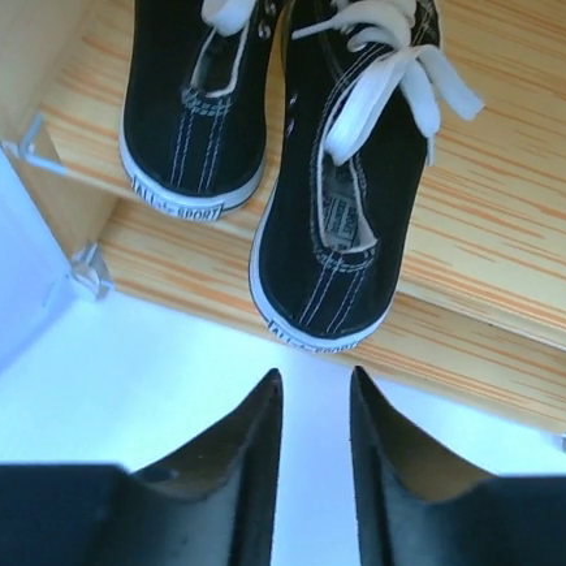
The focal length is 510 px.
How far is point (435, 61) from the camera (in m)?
0.204
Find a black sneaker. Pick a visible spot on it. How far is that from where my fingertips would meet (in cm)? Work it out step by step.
Where the fingertips would meet: at (312, 378), depth ≈ 14.9 cm
Black sneaker: at (194, 109), depth ≈ 17.3 cm
Ahead = object depth - fingertip depth = 17.3 - 14.9 = 2.4 cm
Right of the fingertips ≈ -4.1 cm
Down from the fingertips ≈ -8.9 cm
Straight-line distance = √(ahead² + right² + down²) = √(2.4² + (-4.1)² + (-8.9)²) = 10.1 cm
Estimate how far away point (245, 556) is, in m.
0.071
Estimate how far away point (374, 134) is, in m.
0.203
